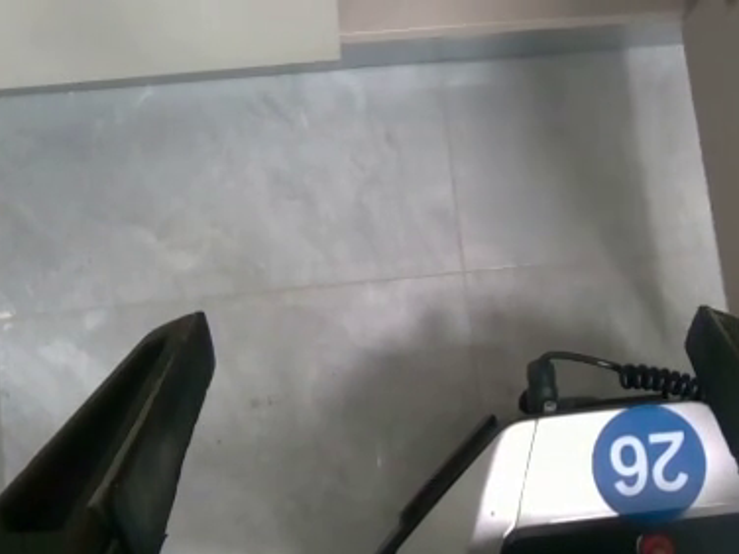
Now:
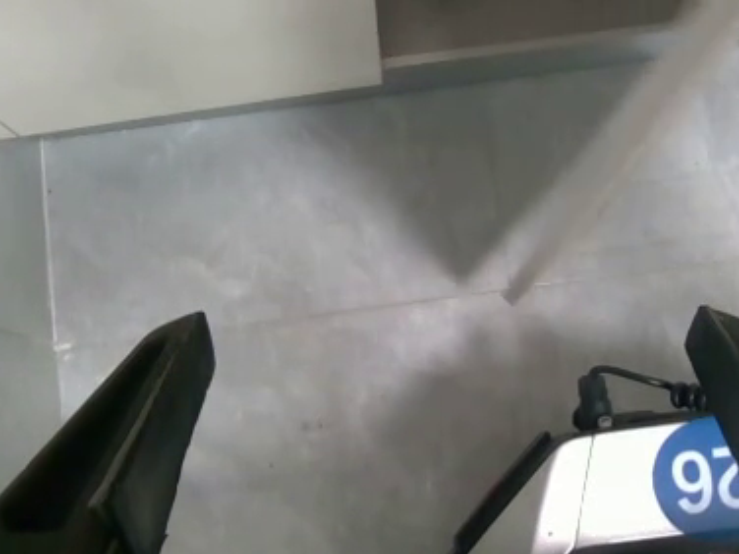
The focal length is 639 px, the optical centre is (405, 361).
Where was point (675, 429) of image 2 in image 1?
[615, 414]
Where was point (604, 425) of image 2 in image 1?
[548, 409]
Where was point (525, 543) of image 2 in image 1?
[469, 522]
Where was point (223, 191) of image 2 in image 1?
[174, 160]
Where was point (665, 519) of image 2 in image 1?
[602, 501]
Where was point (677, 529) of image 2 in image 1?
[612, 510]
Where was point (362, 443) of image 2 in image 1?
[312, 420]
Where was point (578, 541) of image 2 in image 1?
[519, 521]
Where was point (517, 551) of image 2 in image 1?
[461, 529]
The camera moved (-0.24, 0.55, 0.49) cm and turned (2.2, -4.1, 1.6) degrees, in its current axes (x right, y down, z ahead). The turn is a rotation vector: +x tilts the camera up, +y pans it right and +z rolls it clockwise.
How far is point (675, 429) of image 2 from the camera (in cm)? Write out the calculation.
Match in image 1: (615, 414)
Lens distortion: small
Without the rotation = (615, 414) rotated by (-2.2, 4.1, -1.6) degrees = (670, 434)
Disparity in x = 670 - 675 = -5 px, too small to triangulate
Estimated depth: about 49.6 cm
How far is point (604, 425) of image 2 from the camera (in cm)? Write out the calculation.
Match in image 1: (548, 409)
Lens distortion: small
Without the rotation = (548, 409) rotated by (-2.2, 4.1, -1.6) degrees = (599, 430)
Disparity in x = 599 - 604 = -5 px, too small to triangulate
Estimated depth: about 51.5 cm
